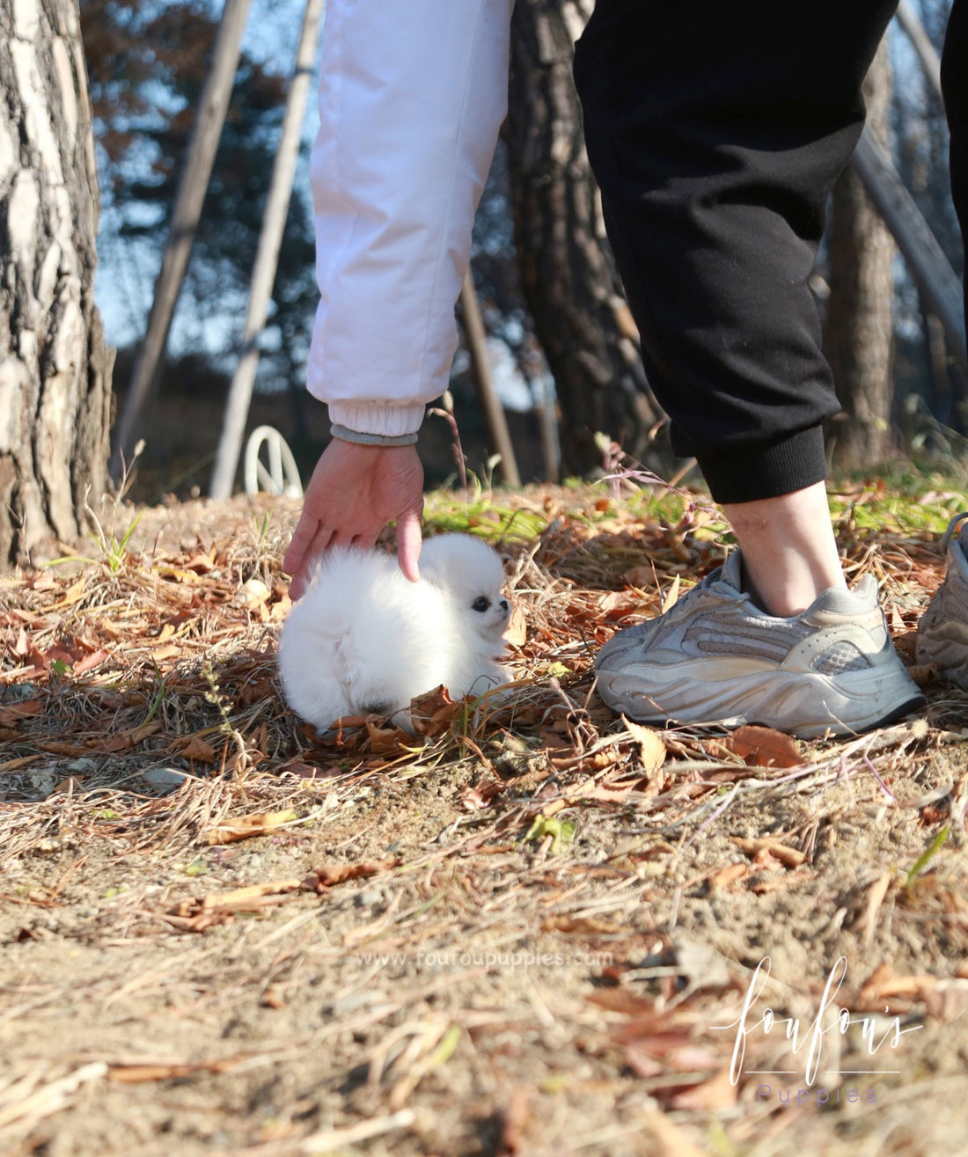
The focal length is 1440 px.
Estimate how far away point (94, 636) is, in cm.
167.6
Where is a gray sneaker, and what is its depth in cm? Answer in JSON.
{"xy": [760, 662], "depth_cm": 125.6}
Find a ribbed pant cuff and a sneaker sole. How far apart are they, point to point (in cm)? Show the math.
Ribbed pant cuff: pixel (766, 467), depth ≈ 117.2 cm
Sneaker sole: pixel (766, 699), depth ≈ 126.0 cm
Difference across the image ≈ 19.7 cm
Depth difference = 126.0 - 117.2 = 8.8 cm
Distance = √(difference across the image² + depth difference²) = √(19.7² + 8.8²) = 21.6 cm
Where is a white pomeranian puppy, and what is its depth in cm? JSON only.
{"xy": [394, 632], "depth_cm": 137.2}
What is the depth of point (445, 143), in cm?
121.8
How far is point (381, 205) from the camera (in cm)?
121.7
